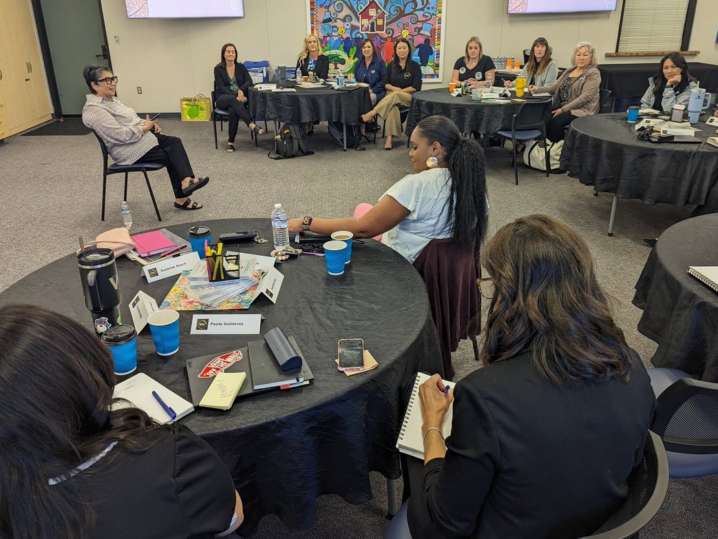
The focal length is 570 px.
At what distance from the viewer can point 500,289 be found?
3.95ft

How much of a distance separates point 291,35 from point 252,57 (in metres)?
0.68

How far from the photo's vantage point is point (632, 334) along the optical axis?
3053 mm

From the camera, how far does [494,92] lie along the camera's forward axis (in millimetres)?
5845

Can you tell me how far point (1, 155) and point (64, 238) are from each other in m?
3.22

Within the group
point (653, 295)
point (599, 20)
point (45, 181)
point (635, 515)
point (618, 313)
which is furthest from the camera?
point (599, 20)

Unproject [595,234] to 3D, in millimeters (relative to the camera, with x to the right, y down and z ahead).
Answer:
(1814, -267, 4350)

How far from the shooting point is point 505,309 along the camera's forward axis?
3.89ft

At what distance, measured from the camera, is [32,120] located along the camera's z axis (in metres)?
8.03

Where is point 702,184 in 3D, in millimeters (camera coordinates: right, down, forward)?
(2333, -577, 3840)

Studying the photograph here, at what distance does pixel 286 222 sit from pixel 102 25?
7.95 meters

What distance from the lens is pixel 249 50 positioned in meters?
8.49

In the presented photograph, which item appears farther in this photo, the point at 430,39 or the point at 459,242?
the point at 430,39

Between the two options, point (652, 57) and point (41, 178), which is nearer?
point (41, 178)

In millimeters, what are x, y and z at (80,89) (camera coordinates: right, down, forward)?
(-4242, -2739, 8742)

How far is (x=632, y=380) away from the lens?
1134 millimetres

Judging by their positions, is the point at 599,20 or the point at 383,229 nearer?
the point at 383,229

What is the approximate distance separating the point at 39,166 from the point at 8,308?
6226 mm

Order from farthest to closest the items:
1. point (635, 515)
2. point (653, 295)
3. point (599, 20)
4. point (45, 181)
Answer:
point (599, 20) > point (45, 181) > point (653, 295) > point (635, 515)

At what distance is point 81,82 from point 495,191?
6.74 meters

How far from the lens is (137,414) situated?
103cm

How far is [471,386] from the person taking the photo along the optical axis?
1.10 metres

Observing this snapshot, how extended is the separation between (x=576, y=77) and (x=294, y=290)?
517cm
